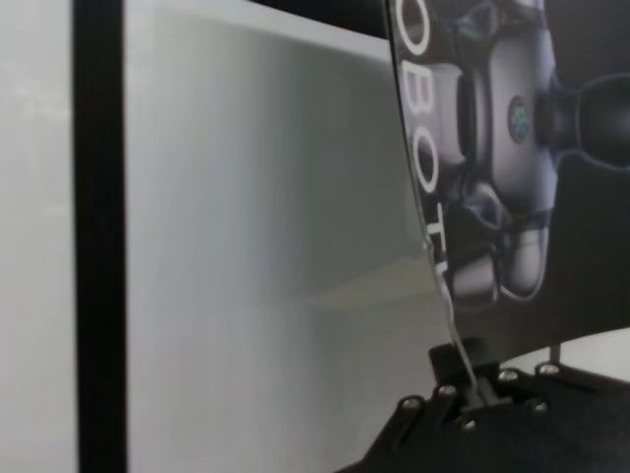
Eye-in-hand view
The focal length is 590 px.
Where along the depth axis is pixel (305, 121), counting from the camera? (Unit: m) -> roughly 0.220 metres
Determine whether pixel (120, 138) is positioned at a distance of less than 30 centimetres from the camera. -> yes
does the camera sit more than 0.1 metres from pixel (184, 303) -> yes
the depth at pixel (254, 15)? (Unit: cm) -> roughly 20.2 centimetres
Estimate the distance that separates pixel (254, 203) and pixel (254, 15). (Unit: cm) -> roughly 6.4 centimetres
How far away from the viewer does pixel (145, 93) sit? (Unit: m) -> roughly 0.180 metres
